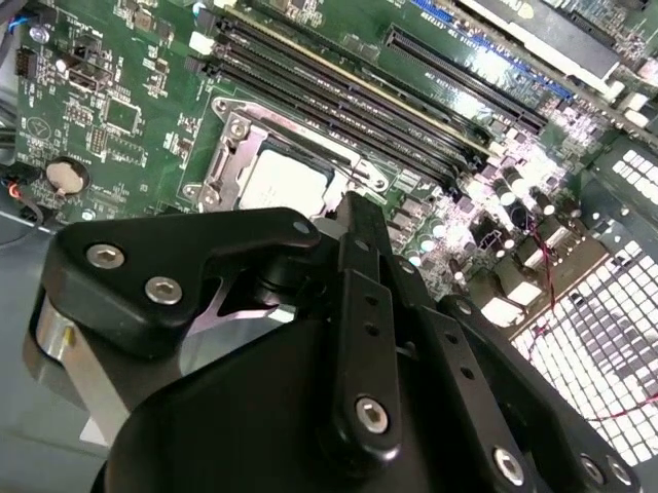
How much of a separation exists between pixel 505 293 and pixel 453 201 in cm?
7.0

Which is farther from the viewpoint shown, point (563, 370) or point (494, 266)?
point (494, 266)

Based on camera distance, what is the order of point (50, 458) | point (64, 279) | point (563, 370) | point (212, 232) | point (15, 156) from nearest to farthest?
point (64, 279)
point (212, 232)
point (50, 458)
point (563, 370)
point (15, 156)

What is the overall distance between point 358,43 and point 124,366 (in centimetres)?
17.2

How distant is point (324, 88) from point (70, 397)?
0.547 ft

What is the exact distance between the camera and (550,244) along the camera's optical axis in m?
0.23

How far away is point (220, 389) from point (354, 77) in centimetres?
16.5

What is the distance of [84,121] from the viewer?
0.707 feet

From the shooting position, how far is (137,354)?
0.240 feet

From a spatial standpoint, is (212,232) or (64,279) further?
(212,232)

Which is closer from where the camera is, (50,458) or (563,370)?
(50,458)

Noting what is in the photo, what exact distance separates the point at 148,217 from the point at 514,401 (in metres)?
0.10

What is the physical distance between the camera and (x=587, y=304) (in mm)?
212

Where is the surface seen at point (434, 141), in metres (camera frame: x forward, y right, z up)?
(0.213, 0.056, 0.053)

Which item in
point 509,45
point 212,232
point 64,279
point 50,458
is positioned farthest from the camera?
point 50,458

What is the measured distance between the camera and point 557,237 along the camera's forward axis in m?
0.23

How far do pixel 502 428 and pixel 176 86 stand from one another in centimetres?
20.3

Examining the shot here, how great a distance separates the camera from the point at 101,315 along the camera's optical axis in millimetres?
70

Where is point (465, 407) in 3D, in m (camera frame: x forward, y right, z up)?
(0.074, 0.025, -0.030)

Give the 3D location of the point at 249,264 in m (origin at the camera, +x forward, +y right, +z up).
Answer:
(0.104, -0.020, -0.005)

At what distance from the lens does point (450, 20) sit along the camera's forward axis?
0.18m

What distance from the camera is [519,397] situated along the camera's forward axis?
0.323 feet

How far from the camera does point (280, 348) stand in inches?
3.13
